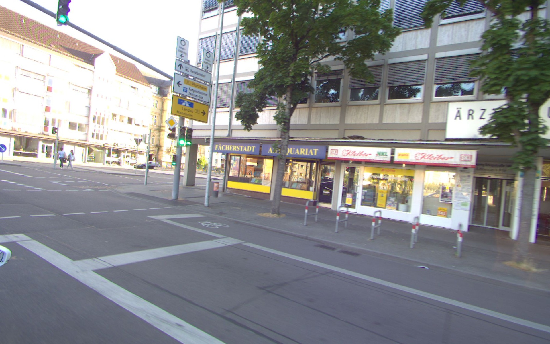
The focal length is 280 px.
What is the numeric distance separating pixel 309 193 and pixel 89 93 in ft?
169

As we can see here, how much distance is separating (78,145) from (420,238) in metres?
55.9

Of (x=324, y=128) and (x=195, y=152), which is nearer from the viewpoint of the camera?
(x=324, y=128)

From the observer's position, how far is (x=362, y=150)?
11.6 m

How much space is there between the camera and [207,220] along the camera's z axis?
8898 mm

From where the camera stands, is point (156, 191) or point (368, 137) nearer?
point (368, 137)

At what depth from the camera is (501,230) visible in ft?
40.1

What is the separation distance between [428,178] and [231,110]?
11424mm

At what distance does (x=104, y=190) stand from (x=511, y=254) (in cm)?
1613

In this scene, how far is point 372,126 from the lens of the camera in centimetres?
1295

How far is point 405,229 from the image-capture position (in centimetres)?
1030

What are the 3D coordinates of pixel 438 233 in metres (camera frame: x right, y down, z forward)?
(5.84, 1.85, 10.15)

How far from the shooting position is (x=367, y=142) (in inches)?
443

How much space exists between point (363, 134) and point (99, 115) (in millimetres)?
52711

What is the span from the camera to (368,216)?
12.7 meters

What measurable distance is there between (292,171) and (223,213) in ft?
20.9

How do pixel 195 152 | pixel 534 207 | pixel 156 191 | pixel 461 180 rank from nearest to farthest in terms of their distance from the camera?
pixel 534 207
pixel 461 180
pixel 156 191
pixel 195 152

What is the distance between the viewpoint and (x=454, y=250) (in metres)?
7.64

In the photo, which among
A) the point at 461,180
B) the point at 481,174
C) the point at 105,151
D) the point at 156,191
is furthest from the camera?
the point at 105,151

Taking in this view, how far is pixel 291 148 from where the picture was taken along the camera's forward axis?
43.7 ft

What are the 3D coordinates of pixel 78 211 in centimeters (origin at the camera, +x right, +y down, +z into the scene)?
(-540, 84, 770)

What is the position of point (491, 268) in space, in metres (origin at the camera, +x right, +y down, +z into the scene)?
(4.84, 1.92, 6.35)
